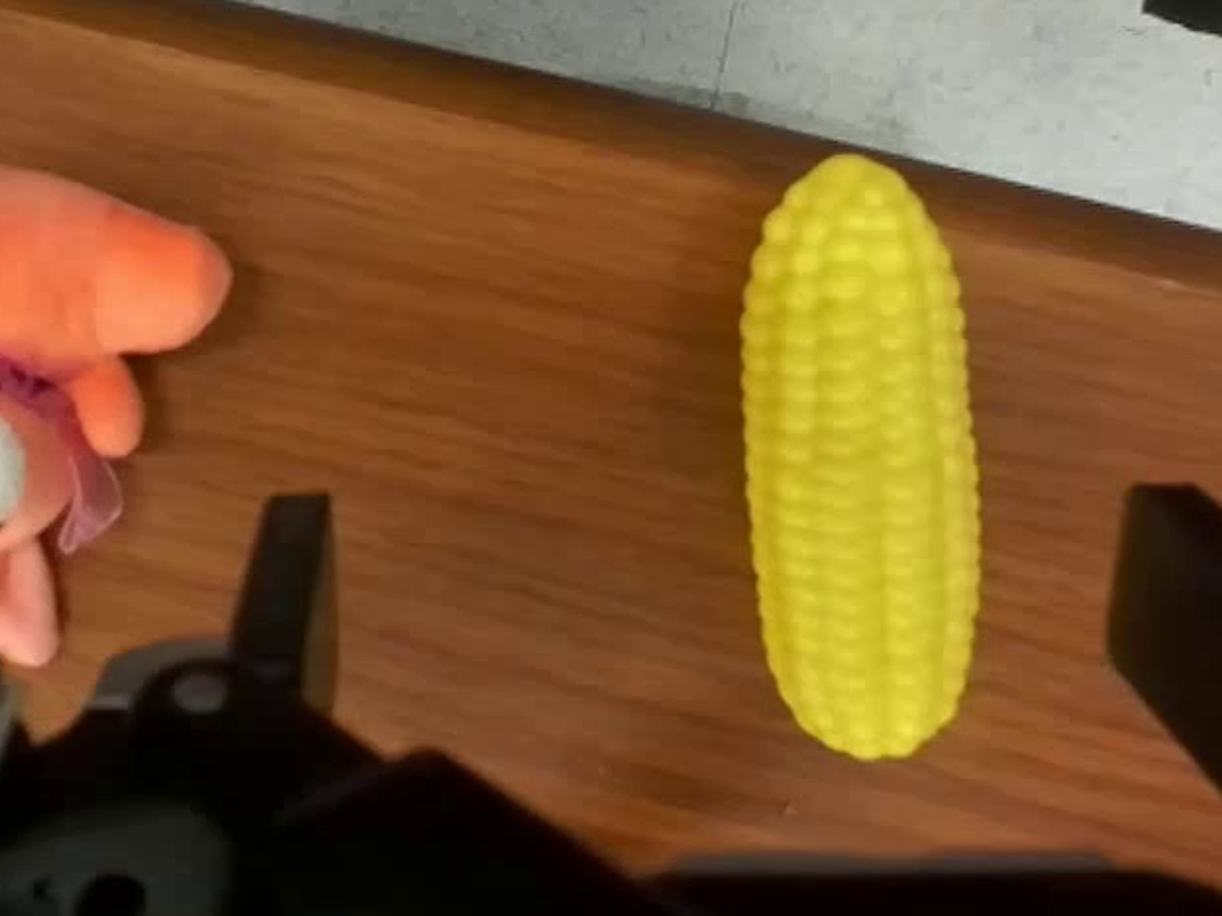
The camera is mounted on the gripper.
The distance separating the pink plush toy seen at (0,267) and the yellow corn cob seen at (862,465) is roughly 127 millimeters.
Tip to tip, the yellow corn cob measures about 89 millimeters.
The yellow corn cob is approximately 32 millimeters in width.
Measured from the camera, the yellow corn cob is 200 millimeters away.
